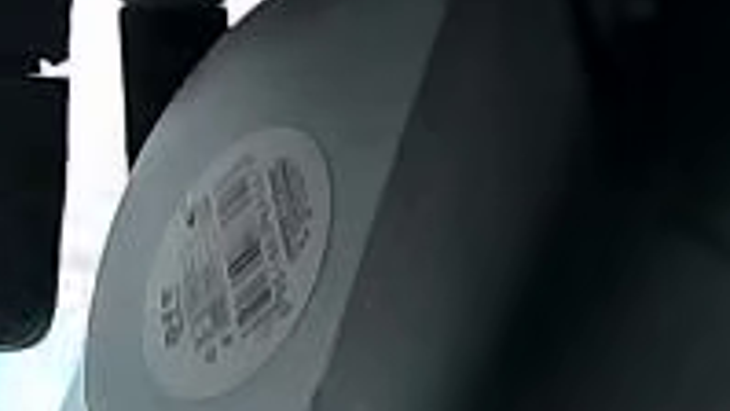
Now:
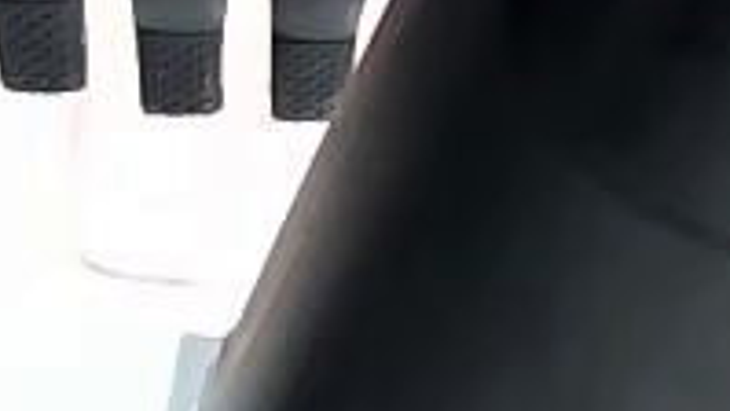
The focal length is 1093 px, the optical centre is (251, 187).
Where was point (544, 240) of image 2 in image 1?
on the gripper
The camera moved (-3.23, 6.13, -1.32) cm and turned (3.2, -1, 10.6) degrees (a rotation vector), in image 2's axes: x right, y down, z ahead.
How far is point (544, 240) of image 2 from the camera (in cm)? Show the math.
Match in image 1: it moves with the camera, so can't triangulate
Depth by eye ≈ 5.2 cm
